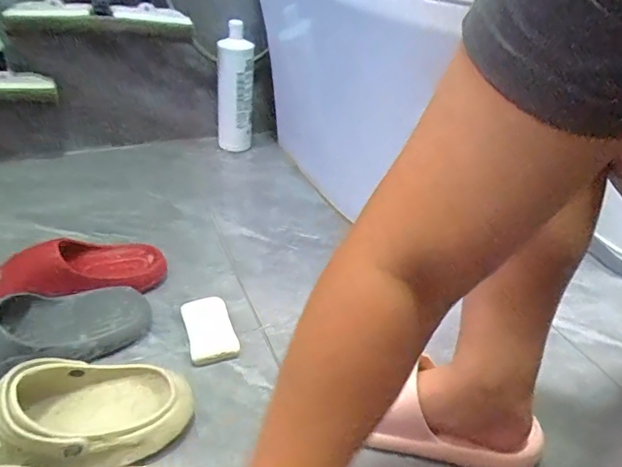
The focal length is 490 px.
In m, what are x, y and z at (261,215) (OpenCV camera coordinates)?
(-0.091, -0.032, 0.903)

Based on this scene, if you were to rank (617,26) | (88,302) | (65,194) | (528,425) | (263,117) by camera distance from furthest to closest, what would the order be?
(263,117), (65,194), (88,302), (528,425), (617,26)

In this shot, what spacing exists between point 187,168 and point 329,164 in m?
0.479

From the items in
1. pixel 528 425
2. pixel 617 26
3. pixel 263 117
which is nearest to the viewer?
pixel 617 26

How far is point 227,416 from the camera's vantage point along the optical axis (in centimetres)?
55.6

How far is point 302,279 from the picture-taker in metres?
0.774

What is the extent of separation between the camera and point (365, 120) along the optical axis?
1404 mm

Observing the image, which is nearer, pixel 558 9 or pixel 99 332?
pixel 558 9

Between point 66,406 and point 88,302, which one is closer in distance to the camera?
point 66,406

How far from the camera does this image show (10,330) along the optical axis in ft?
1.829

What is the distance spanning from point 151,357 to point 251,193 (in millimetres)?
433

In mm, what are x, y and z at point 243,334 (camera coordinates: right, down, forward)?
(-90, 134, 653)

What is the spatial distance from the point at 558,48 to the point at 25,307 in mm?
622

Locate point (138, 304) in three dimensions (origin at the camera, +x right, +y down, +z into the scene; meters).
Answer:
(-0.231, 0.096, 0.659)

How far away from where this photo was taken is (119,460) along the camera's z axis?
18.64 inches

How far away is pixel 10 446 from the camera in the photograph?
0.429 metres

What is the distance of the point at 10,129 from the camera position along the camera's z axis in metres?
1.099

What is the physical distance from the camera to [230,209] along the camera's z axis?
35.38 inches

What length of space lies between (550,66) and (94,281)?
0.616 metres

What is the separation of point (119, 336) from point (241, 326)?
15.3 centimetres

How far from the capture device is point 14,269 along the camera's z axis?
0.662m

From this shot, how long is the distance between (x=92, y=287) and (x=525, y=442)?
1.836 feet

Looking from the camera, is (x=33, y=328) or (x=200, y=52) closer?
(x=33, y=328)
